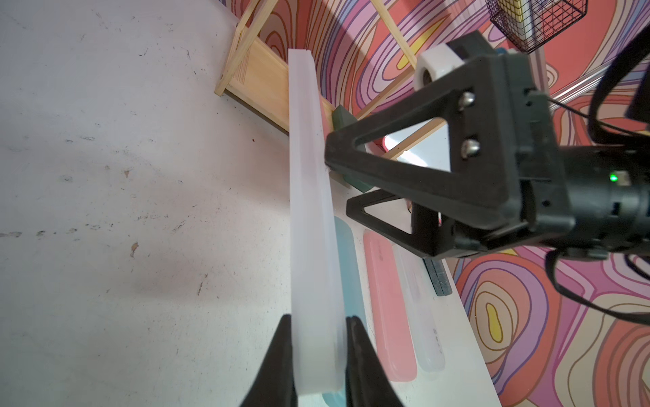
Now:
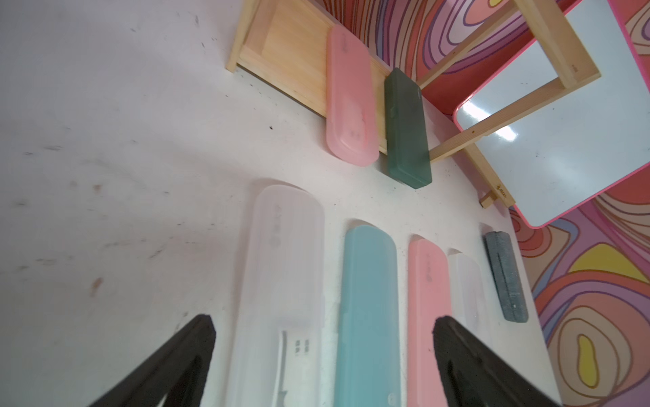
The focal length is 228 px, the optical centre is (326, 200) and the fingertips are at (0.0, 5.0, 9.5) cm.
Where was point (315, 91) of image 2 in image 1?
[283, 115]
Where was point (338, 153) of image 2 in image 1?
[305, 162]
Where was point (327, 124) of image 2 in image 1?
[291, 141]
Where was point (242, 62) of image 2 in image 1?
[230, 88]
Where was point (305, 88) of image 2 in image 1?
[277, 112]
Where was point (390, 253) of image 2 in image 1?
[352, 238]
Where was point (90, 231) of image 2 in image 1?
[125, 205]
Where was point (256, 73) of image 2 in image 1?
[241, 97]
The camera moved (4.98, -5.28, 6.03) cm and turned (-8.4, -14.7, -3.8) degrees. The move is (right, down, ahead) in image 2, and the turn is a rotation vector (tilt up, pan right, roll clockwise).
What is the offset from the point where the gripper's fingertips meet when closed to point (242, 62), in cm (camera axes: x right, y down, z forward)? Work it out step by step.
Same point in image 1: (230, 88)
Lens distortion: small
Without the rotation = (230, 88) rotated by (8.4, 14.7, 3.8) degrees = (297, 48)
Parallax in x = 297 - 242 = 55 px
Pixels from centre = 297 - 326 = -29 px
Depth = (focal length × move right - pixels from centre × move ahead) / parallax = (228 × 4.98 - (-29) × 6.03) / 55 = (1135.44 - (-174.87)) / 55 = 1310.31 / 55 = 23.8 cm
Right of the camera ≈ -8.8 cm
Down from the camera ≈ -13.5 cm
From the fingertips = (right, down, depth) - fingertips = (-8.8, -13.5, 23.8) - (0.0, 5.0, 9.5) = (-8.8, -18.5, 14.3) cm
Would closing now pinch that exact spot? no
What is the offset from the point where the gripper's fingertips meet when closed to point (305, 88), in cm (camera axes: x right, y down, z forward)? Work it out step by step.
Same point in image 1: (277, 112)
Lens distortion: small
Without the rotation = (277, 112) rotated by (8.4, 14.7, 3.8) degrees = (342, 72)
Parallax in x = 342 - 305 = 37 px
Pixels from centre = 342 - 326 = 16 px
Depth = (focal length × move right - pixels from centre × move ahead) / parallax = (228 × 4.98 - 16 × 6.03) / 37 = (1135.44 - 96.48) / 37 = 1038.96 / 37 = 28.1 cm
Right of the camera ≈ -2.6 cm
Down from the camera ≈ -13.0 cm
From the fingertips = (right, down, depth) - fingertips = (-2.6, -13.0, 28.1) - (0.0, 5.0, 9.5) = (-2.6, -18.0, 18.6) cm
Would closing now pinch that exact spot? no
